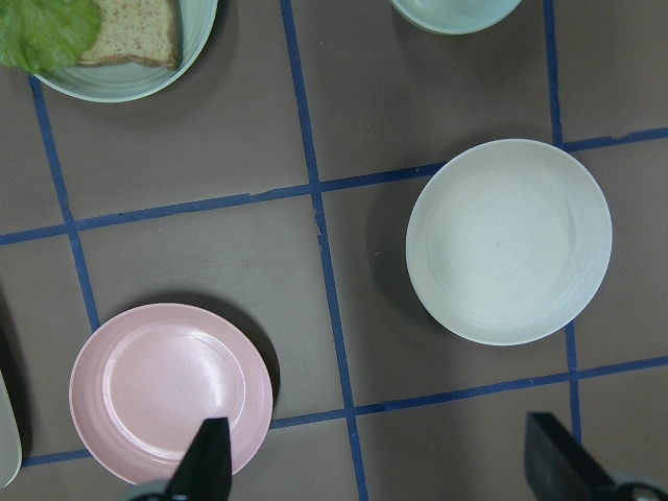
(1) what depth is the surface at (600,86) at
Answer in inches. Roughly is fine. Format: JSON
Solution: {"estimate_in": 19}
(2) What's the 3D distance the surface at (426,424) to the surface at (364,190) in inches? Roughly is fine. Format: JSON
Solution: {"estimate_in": 10}
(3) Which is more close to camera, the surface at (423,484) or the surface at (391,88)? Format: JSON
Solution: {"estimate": "surface at (391,88)"}
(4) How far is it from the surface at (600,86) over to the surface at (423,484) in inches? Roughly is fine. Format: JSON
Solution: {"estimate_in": 18}
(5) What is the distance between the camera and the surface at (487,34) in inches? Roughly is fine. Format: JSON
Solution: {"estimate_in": 18}
